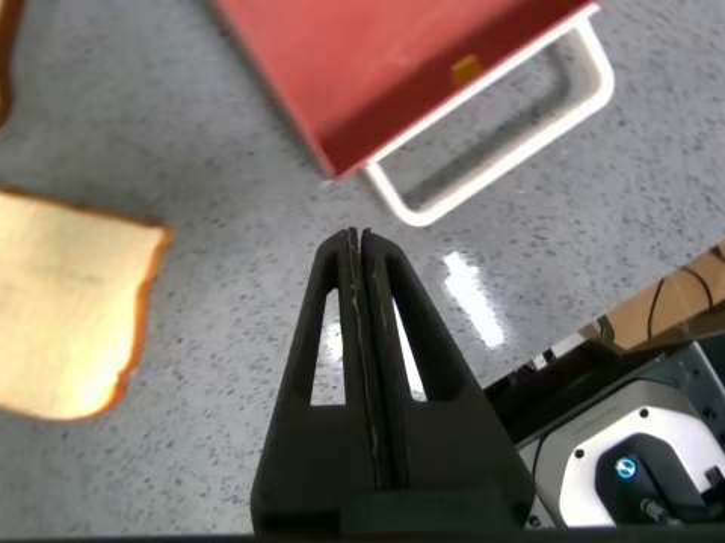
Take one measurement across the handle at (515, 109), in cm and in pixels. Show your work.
True span ~ 15.3 cm
Endpoints: (383, 200), (603, 50)
Apparent span = sqrt((603 - 383)**2 + (200 - 50)**2) = 266 px
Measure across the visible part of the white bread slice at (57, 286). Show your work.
True span ~ 13.0 cm
Endpoints: (27, 413), (76, 208)
Apparent span = sqrt((76 - 27)**2 + (413 - 208)**2) = 211 px
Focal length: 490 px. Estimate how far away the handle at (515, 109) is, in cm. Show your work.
Distance from the camera = focal length * true span / apparent span = 490 * 15.3 / 266 = 28.2 cm
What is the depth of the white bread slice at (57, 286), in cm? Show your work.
Distance from the camera = focal length * true span / apparent span = 490 * 13.0 / 211 = 30.2 cm
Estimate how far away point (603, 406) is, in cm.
39.0
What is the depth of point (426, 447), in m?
0.067
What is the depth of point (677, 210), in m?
0.327
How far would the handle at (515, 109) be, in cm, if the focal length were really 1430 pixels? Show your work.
Distance from the camera = focal length * true span / apparent span = 1430 * 15.3 / 266 = 82.3 cm
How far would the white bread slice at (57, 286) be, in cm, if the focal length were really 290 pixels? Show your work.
Distance from the camera = focal length * true span / apparent span = 290 * 13.0 / 211 = 17.9 cm
